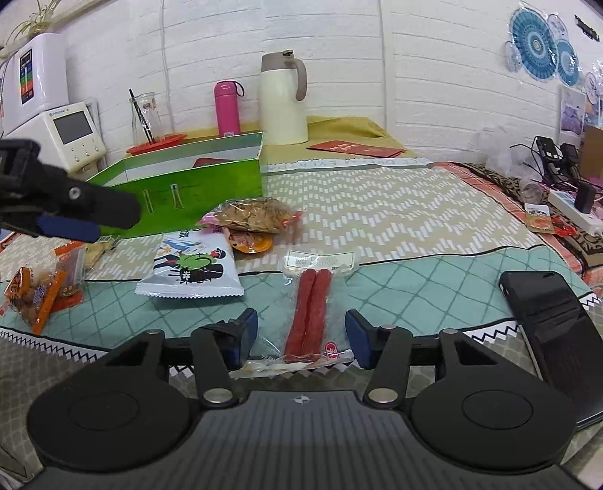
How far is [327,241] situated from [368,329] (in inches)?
6.19

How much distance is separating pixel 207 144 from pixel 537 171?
0.930 metres

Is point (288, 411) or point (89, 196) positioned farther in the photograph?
point (89, 196)

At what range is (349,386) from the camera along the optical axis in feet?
0.423

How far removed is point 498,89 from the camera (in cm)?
69.4

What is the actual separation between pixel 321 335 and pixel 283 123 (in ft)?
2.068

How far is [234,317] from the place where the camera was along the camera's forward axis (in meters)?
0.179

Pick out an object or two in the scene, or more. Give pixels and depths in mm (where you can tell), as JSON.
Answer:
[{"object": "orange wrappers", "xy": [42, 290]}, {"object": "green box", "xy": [181, 189], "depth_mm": 270}, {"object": "cartoon bag", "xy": [190, 268], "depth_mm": 191}]

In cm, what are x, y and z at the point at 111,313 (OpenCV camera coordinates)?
(-15.2, 5.5, 18.2)

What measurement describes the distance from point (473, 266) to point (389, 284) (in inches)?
3.16

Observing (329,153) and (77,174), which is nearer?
(329,153)

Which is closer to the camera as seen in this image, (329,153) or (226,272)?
(226,272)

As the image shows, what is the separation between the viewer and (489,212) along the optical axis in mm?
285

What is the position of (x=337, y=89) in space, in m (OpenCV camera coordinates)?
(0.100, -0.454, 0.731)

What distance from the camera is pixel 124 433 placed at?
3.6 cm

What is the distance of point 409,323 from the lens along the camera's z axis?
16.1 cm

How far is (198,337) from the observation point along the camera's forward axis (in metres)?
0.085

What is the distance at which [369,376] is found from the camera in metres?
0.133
